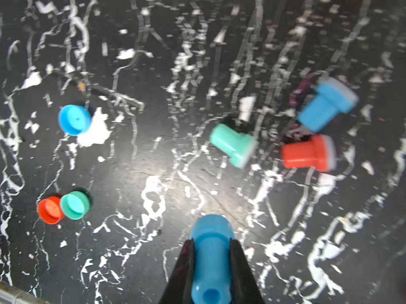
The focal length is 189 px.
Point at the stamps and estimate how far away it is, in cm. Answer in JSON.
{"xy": [308, 151], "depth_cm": 14.2}
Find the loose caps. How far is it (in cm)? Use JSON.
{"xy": [74, 120], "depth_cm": 18.0}
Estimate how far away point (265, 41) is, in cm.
15.0
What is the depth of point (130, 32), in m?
0.16
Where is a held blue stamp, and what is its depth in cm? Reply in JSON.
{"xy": [210, 260], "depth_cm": 7.8}
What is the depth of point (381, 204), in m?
0.16
